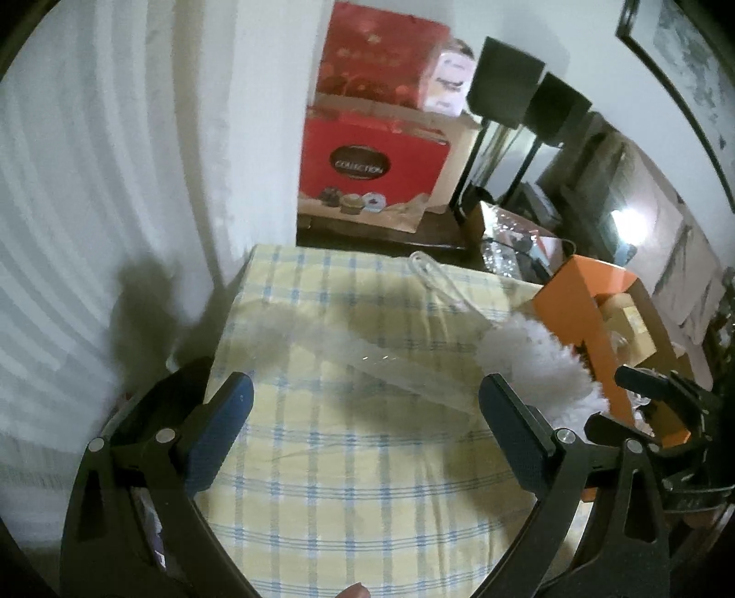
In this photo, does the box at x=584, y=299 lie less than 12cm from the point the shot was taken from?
no
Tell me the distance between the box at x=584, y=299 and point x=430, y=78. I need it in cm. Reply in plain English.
52.2cm
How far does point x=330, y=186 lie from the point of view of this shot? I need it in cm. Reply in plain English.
The depth is 54.5cm.
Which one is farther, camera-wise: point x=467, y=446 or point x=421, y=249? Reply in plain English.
It would be point x=421, y=249.
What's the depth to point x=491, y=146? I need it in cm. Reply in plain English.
87.6cm or so.
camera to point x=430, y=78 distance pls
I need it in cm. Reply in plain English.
The camera is 46.1cm from point x=430, y=78.
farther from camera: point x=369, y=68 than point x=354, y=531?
yes
